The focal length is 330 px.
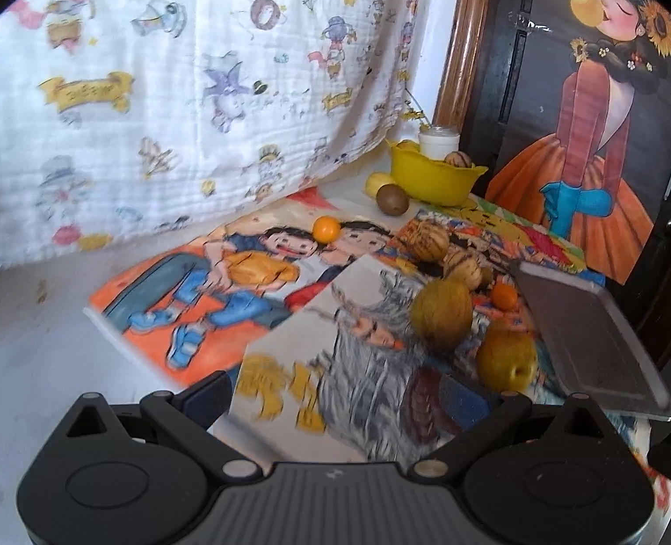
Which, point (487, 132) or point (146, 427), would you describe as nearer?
point (146, 427)

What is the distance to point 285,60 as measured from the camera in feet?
0.909

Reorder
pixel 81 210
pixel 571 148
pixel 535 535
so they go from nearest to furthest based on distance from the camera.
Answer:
pixel 535 535, pixel 81 210, pixel 571 148

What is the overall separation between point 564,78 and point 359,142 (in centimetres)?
74.1

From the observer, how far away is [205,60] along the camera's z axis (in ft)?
0.687

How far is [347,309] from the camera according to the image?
285 millimetres

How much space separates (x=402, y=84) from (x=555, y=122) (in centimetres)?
54.4

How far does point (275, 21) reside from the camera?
23.7cm

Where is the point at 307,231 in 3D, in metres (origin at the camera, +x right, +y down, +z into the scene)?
(-0.036, -0.054, 0.422)

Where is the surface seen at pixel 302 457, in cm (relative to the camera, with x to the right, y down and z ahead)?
(-1.7, 9.4, 14.6)

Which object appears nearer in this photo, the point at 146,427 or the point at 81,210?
the point at 146,427

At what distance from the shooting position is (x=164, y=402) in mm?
82

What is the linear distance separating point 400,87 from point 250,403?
63.5 cm

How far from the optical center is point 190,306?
0.801 feet

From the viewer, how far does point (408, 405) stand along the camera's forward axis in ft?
0.647

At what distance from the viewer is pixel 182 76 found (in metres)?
0.200

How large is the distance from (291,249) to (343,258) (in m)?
0.061

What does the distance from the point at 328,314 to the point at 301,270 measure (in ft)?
0.248

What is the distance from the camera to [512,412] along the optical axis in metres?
0.075

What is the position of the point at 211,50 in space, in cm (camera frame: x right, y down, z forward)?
(-10.1, -18.4, 20.8)

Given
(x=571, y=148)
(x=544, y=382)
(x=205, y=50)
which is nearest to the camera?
(x=205, y=50)

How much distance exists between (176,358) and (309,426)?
10.3 centimetres

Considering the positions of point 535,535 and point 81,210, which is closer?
point 535,535
